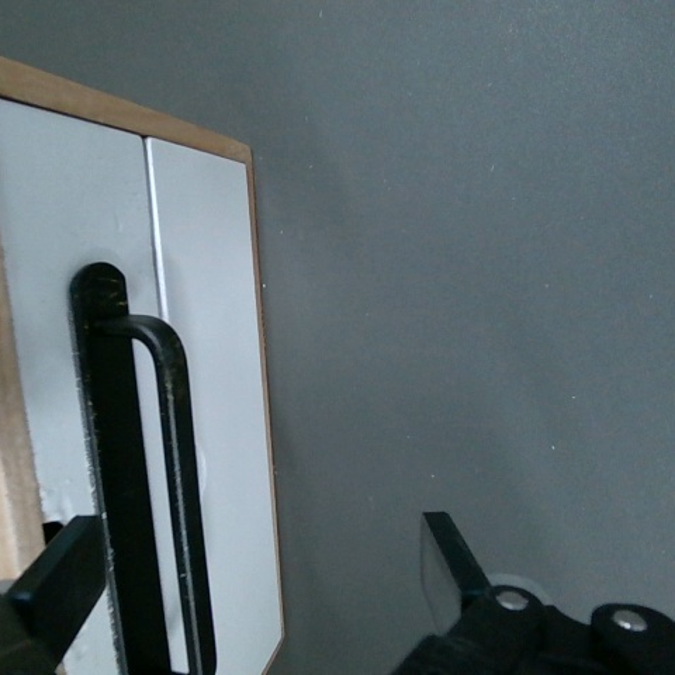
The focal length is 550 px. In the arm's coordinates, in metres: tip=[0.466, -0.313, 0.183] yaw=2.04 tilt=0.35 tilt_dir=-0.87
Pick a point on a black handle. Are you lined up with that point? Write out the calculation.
Black handle: at (132, 477)
Spot straight below the gripper: (384, 393)
Offset right in the picture ≈ -0.073 m
Offset up in the picture ≈ -0.001 m
Picture right, in the arm's axes = (cos(yaw), sin(yaw)) = (cos(2.04), sin(2.04)) = (-0.452, 0.892)
Picture up, in the arm's axes = (-sin(yaw), cos(yaw)) = (-0.892, -0.452)
Move = offset right × picture right + offset up × picture up = -0.073 × (-0.452, 0.892) + (-0.001) × (-0.892, -0.452) = (0.034, -0.065) m
Goal = tip + move = (0.466, -0.313) + (0.034, -0.065) = (0.500, -0.378) m
Distance to move = √(0.034² + (-0.065)²) = 0.073 m
Lined up (within 0.02 m)? 0.073 ≥ 0.02, so no
